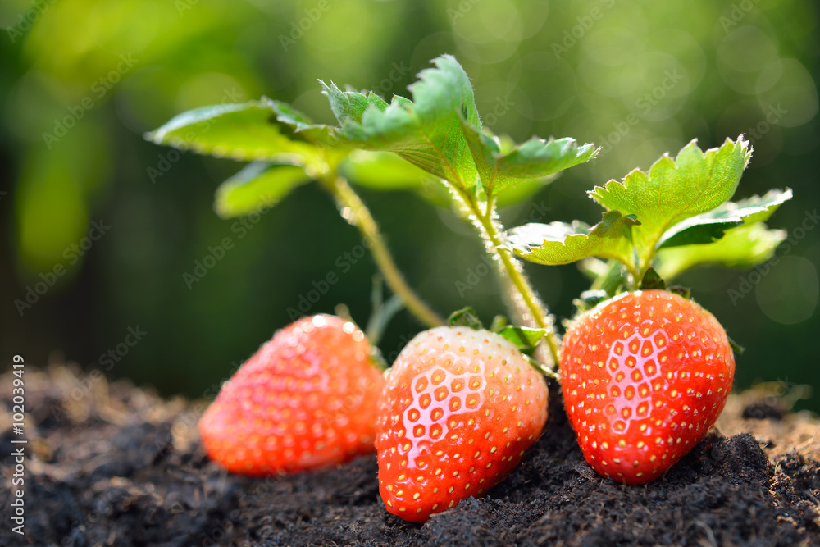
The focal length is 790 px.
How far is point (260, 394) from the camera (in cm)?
18.9
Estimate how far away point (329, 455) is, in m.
0.185
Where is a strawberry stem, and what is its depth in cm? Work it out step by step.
Pixel: (511, 272)
Edges: (453, 185), (558, 361)
Size in pixels = sqrt((558 - 453)^2 + (361 - 185)^2) = 205 px
Real size: about 4.1 cm
Depth = focal length * real size / size in pixels = 790 * 4.1 / 205 = 15.8 cm
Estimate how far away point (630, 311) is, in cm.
14.6
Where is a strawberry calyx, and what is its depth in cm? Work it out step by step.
Pixel: (507, 334)
Edges: (457, 310), (560, 376)
Size in pixels = sqrt((560 - 457)^2 + (376 - 310)^2) = 122 px
Real size: about 2.5 cm
Depth = focal length * real size / size in pixels = 790 * 2.5 / 122 = 16.2 cm
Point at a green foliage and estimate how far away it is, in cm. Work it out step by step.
Pixel: (667, 217)
Edges: (512, 247), (790, 195)
Size in pixels = sqrt((790 - 512)^2 + (247 - 195)^2) = 283 px
Real size: about 5.1 cm
Depth = focal length * real size / size in pixels = 790 * 5.1 / 283 = 14.2 cm
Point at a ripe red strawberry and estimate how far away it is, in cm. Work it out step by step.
Pixel: (454, 420)
Edges: (392, 512), (507, 341)
Size in pixels = sqrt((507 - 392)^2 + (512 - 341)^2) = 206 px
Real size: about 3.9 cm
Depth = focal length * real size / size in pixels = 790 * 3.9 / 206 = 15.0 cm
